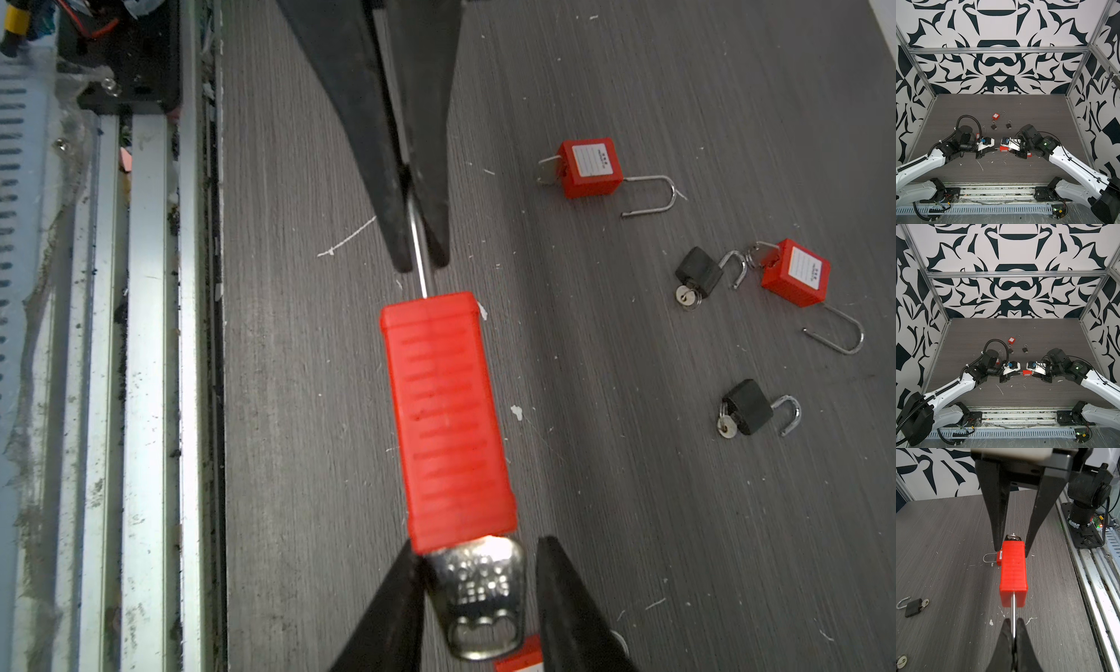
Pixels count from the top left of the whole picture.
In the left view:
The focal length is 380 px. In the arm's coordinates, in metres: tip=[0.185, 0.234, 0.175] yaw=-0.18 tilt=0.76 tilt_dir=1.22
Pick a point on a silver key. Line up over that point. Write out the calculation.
Silver key: pixel (482, 586)
Spot straight below the gripper: (478, 555)
Error right in the image ≈ -0.002 m
Error up in the image ≈ -0.002 m
Image right, in the arm's axes = (cos(yaw), sin(yaw)) = (cos(-0.18), sin(-0.18)) = (0.984, -0.179)
Image up, in the arm's axes = (-sin(yaw), cos(yaw)) = (0.179, 0.984)
Move = error right · image right + error up · image up = -0.002 · (0.984, -0.179) + (-0.002) · (0.179, 0.984) = (-0.002, -0.002) m
Target = tip + move = (0.185, 0.234) + (-0.002, -0.002) = (0.183, 0.232) m
Distance to move = √((-0.002)² + (-0.002)²) = 0.003 m
Already lined up (within 0.02 m)? 0.003 < 0.02, so yes
